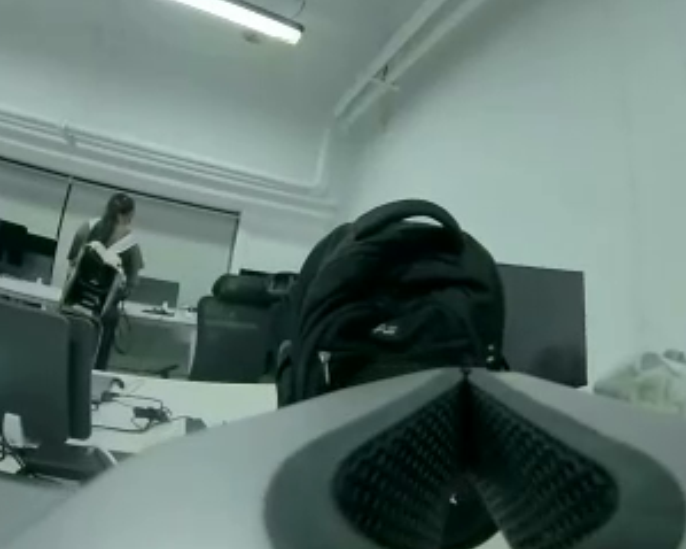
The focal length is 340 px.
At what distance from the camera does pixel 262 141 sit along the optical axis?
10.344ft

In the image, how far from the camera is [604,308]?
98.5cm

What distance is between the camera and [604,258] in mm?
990

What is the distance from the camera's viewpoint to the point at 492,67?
1619mm

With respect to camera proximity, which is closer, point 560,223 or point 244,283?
point 560,223

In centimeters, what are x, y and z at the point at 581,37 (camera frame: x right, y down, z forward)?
(100.8, -104.4, 104.8)

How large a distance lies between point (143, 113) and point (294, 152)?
55.11 inches

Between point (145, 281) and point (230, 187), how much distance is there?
1094 millimetres

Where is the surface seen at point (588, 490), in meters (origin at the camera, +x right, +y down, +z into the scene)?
(0.049, 0.051, 0.060)

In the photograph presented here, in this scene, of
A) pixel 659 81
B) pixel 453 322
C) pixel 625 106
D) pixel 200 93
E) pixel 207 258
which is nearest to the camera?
pixel 453 322

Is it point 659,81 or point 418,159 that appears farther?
point 418,159

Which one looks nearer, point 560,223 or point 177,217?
point 560,223

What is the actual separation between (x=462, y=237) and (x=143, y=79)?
136.33 inches

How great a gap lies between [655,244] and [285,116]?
3.20 metres

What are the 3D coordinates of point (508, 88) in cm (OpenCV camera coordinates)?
(82.9, -97.4, 149.1)

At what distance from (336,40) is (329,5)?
34.6 cm

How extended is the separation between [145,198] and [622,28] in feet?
12.47

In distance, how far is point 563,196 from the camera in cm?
116.7

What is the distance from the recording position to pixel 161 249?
3.29m

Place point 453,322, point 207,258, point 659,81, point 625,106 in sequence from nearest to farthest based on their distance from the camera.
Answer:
point 453,322 < point 659,81 < point 625,106 < point 207,258

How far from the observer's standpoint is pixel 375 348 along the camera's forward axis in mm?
457

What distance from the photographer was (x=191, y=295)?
338.5cm

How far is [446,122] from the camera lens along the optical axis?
199.5cm
